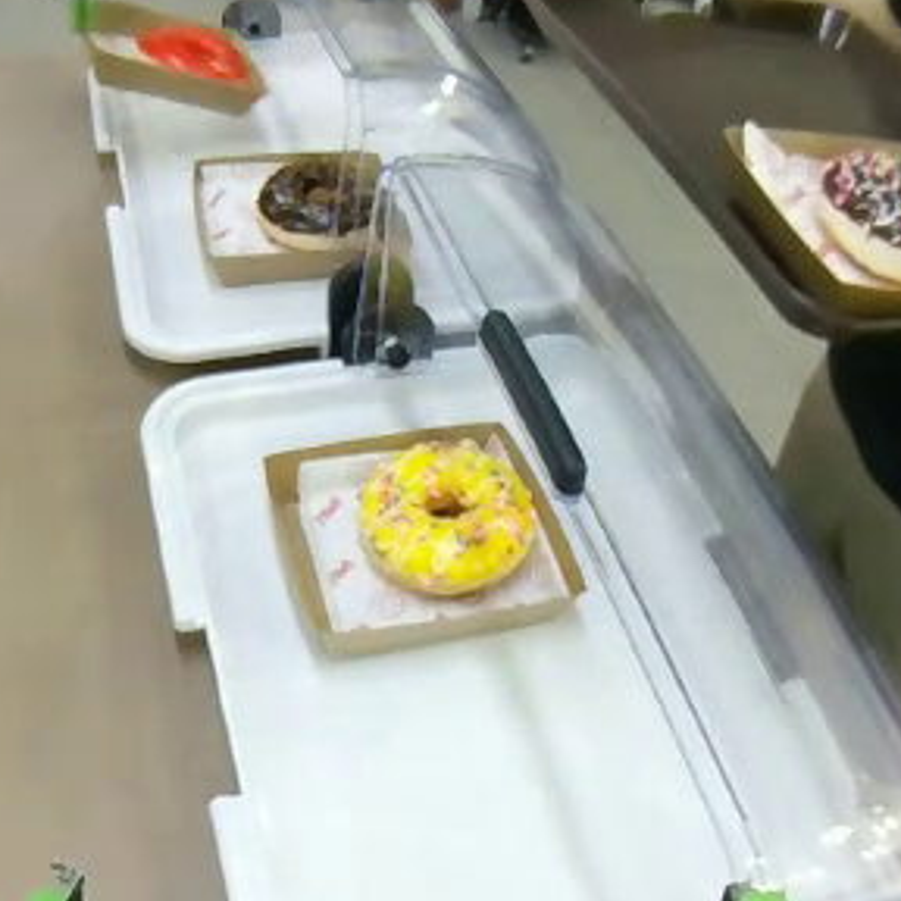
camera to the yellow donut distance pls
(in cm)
The yellow donut appears at a camera distance of 61.0 centimetres.
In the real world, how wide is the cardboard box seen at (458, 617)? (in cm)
The breadth of the cardboard box seen at (458, 617) is about 14.6 centimetres.
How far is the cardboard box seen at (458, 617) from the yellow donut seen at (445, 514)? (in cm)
The Euclidean distance from the cardboard box seen at (458, 617) to the yellow donut seen at (445, 514) measures 6.8 centimetres.
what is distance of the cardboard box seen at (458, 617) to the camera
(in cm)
From where the picture was taken, the cardboard box seen at (458, 617) is about 57.0 centimetres away.
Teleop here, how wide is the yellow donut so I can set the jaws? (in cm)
Edge to edge, the yellow donut spans 9.3 centimetres.
